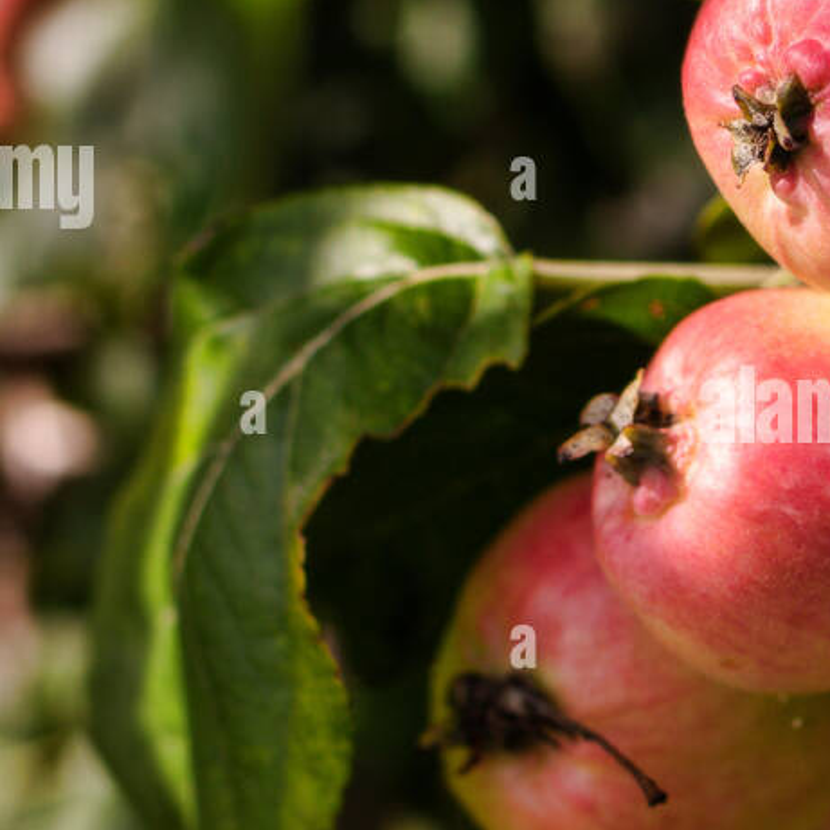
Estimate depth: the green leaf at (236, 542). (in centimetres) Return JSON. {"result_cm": 30.7}
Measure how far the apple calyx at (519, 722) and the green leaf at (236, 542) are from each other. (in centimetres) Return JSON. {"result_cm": 3.4}
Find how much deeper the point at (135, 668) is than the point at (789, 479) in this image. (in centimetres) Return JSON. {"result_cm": 5.3}
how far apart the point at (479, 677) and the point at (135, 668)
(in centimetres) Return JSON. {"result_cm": 4.5}
